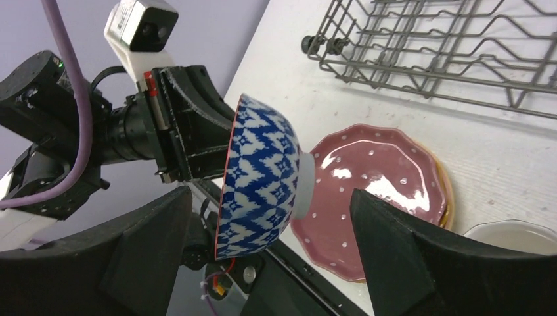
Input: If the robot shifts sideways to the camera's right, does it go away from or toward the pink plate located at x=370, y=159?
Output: Toward.
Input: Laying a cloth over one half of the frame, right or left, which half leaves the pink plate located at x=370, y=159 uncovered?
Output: Left.
